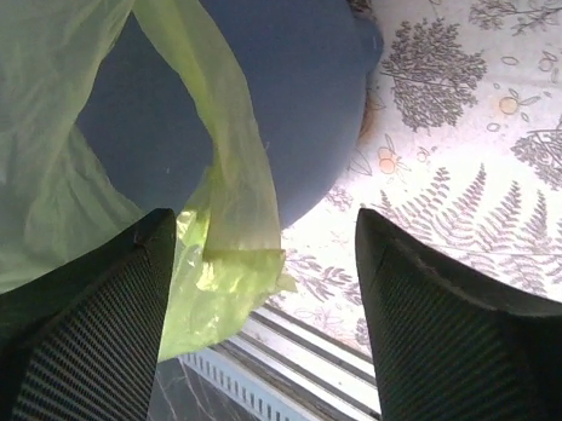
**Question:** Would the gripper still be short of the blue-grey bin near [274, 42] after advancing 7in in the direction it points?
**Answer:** nope

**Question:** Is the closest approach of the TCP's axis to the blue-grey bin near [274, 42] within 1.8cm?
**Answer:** yep

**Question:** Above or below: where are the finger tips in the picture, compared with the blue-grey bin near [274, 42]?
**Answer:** below

